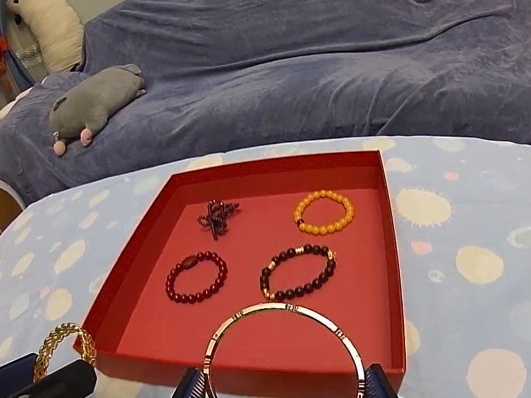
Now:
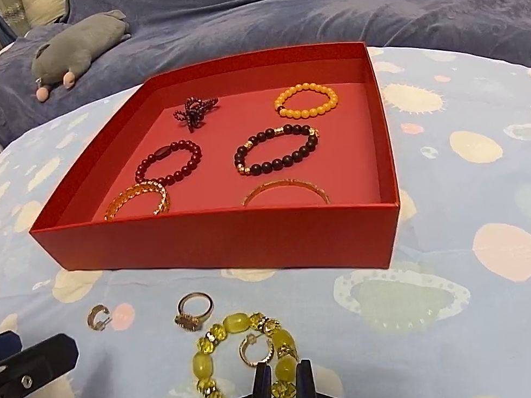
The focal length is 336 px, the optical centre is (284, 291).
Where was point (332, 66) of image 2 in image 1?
[348, 173]
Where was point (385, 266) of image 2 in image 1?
out of view
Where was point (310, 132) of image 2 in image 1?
[328, 255]
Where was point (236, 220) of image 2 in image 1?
[269, 375]
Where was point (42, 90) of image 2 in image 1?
[59, 144]
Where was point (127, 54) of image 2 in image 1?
[144, 115]
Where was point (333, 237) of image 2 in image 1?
[348, 386]
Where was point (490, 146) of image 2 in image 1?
[492, 260]
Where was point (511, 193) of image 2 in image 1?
[507, 314]
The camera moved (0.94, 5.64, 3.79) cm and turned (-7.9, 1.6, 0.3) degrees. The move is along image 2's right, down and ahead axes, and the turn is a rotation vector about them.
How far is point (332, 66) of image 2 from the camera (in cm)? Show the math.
In image 1: (348, 173)
Lens distortion: too large to triangulate
Depth by eye ≈ 28.4 cm
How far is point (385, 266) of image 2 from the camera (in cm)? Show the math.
In image 1: out of view, so can't triangulate
Depth by eye ≈ 17.7 cm
